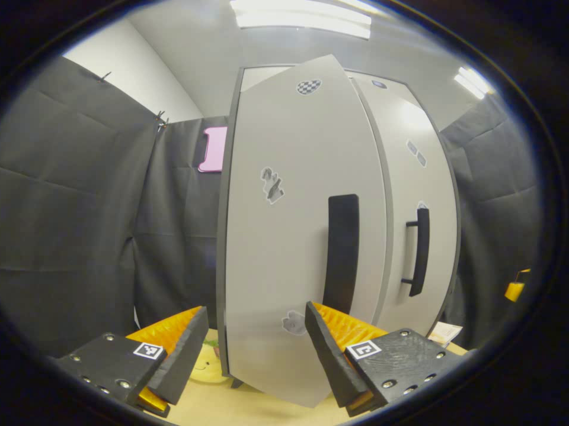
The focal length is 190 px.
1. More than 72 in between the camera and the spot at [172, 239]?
no
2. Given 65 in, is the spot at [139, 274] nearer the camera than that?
yes
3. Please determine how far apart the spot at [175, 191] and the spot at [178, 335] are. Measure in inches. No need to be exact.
approx. 40 in
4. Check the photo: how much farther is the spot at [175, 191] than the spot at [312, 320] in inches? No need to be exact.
approx. 31 in
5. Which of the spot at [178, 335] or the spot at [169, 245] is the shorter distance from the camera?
the spot at [178, 335]
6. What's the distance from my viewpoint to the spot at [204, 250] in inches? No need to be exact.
approx. 35 in
